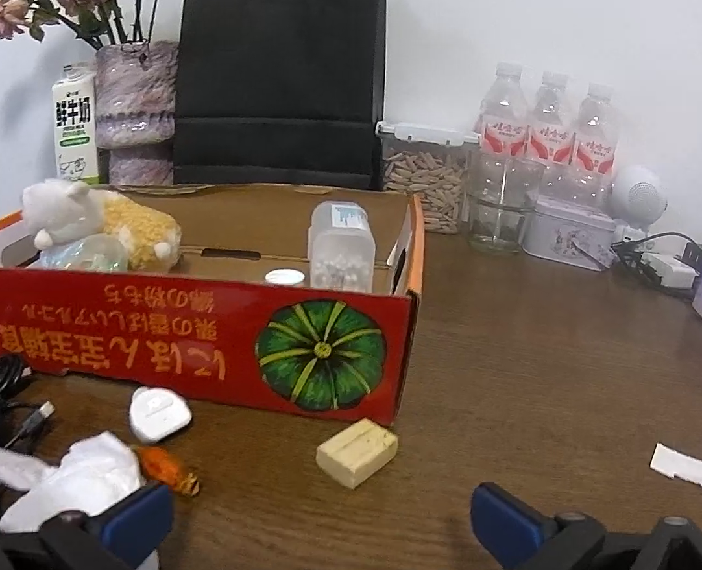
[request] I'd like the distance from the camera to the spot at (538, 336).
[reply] The spot at (538, 336) sits about 342 mm away.
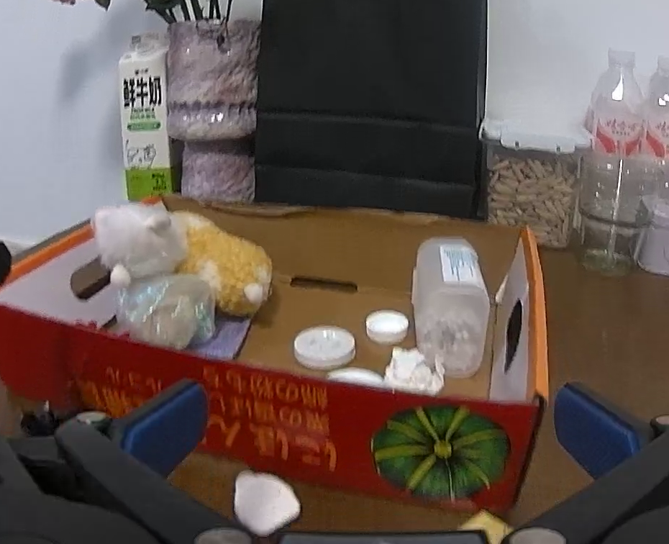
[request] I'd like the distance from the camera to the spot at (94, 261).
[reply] The spot at (94, 261) sits about 391 mm away.
